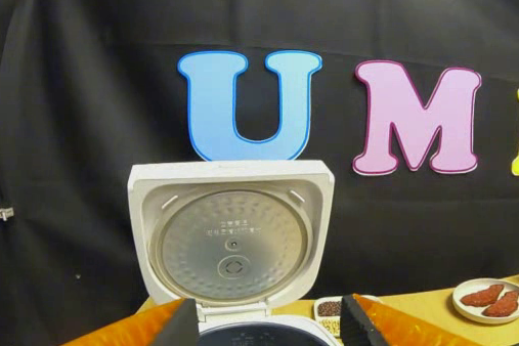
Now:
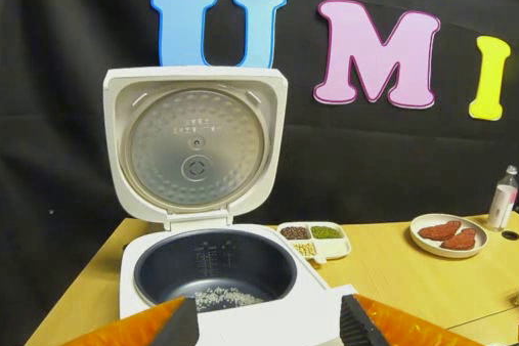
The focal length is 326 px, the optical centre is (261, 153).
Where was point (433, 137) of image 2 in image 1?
[476, 200]
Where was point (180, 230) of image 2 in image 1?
[216, 323]
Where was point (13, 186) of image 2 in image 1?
[39, 251]
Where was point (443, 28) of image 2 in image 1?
[484, 83]
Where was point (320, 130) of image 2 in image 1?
[361, 203]
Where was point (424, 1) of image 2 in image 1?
[462, 54]
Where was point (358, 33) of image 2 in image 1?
[398, 96]
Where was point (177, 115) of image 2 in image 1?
[212, 217]
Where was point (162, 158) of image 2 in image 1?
[195, 258]
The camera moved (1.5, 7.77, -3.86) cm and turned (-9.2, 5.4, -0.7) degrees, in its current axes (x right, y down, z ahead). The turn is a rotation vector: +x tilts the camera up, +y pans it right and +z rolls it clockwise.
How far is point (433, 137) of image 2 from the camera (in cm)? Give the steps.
Match in image 1: (476, 200)
Lens distortion: too large to triangulate
Depth ~ 85.2 cm
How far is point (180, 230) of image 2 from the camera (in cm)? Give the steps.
Match in image 1: (216, 323)
Lens distortion: too large to triangulate
Depth ~ 46.3 cm
